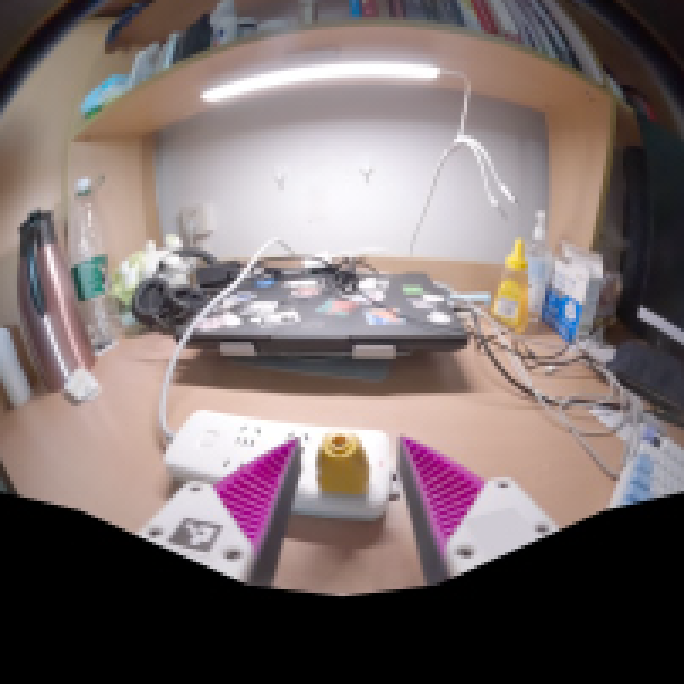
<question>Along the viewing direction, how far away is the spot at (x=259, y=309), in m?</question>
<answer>0.382 metres, roughly.</answer>
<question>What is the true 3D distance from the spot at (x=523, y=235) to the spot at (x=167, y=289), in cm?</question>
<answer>They're about 83.5 centimetres apart.</answer>
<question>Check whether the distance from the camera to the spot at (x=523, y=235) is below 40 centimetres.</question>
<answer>No.</answer>
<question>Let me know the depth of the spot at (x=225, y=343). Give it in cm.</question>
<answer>About 32.4 centimetres from the camera.</answer>
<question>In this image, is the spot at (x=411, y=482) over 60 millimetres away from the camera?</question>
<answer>Yes.</answer>
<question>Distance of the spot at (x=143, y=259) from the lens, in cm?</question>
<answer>Depth: 49.8 centimetres.</answer>
